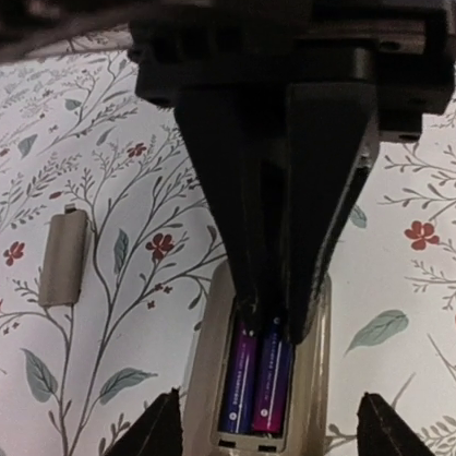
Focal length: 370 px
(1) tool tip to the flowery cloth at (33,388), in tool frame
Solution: left: 4.2 inches / down: 1.5 inches / forward: 1.0 inches
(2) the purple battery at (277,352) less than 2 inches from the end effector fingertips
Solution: yes
